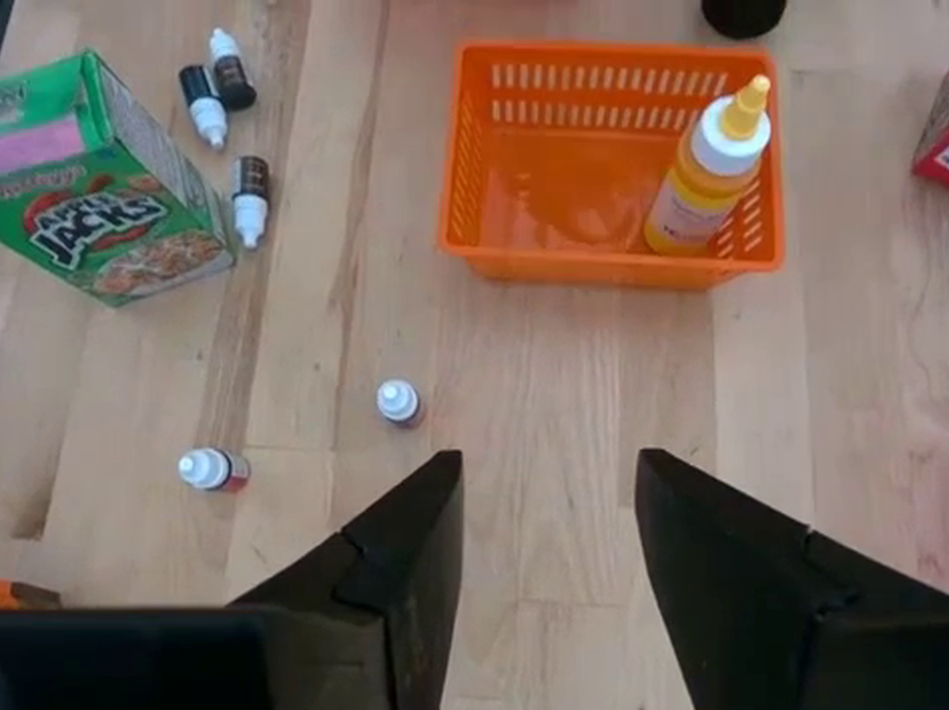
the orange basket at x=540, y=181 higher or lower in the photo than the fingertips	Higher.
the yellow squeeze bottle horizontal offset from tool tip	79 millimeters right.
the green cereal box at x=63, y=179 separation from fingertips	238 millimeters.
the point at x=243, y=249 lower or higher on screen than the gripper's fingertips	Higher.
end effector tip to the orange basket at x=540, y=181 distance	273 millimeters.
